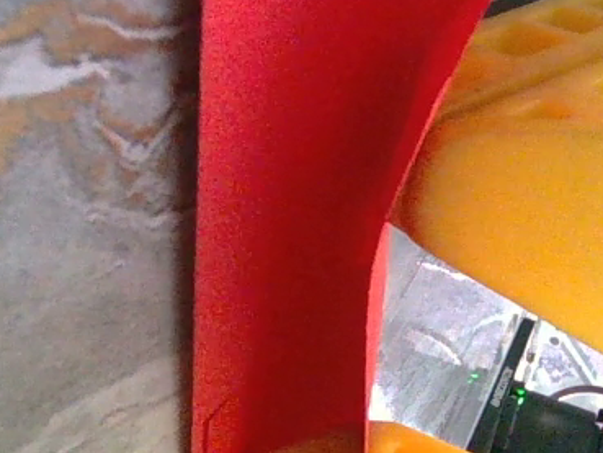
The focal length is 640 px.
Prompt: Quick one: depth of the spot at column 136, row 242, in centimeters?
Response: Approximately 5.6 centimeters.

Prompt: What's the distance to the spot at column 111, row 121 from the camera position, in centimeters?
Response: Looks like 5.0 centimeters.

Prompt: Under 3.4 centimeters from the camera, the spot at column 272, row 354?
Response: No

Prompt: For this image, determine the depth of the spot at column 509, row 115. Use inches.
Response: That's 2.8 inches.

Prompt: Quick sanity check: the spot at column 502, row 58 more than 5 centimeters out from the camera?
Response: Yes

